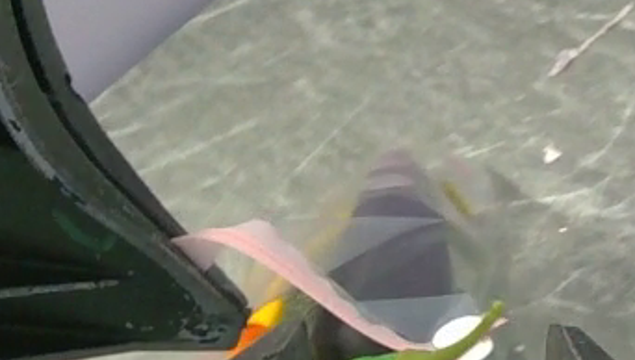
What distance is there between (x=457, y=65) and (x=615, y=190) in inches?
6.13

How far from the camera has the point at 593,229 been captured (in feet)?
1.598

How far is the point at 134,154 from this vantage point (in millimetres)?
653

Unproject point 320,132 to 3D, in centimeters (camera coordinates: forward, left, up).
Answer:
(60.1, -0.4, 3.4)

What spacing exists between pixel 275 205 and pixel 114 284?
36.7cm

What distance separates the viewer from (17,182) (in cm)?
19.7

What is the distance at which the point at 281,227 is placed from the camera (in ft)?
1.877

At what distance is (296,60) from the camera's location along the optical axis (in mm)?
645

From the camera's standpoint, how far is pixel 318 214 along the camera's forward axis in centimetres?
56.5

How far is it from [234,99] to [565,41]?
0.255 m

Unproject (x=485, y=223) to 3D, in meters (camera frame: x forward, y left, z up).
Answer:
(0.516, -0.110, -0.028)

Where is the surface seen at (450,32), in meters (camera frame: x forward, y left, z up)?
(0.607, -0.100, 0.111)

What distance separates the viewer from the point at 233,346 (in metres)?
0.238

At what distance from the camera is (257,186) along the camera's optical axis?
0.598m

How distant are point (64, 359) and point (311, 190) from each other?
0.362m

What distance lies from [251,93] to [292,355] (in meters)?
0.521

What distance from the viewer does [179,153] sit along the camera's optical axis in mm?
639

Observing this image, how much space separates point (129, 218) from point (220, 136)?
427 mm
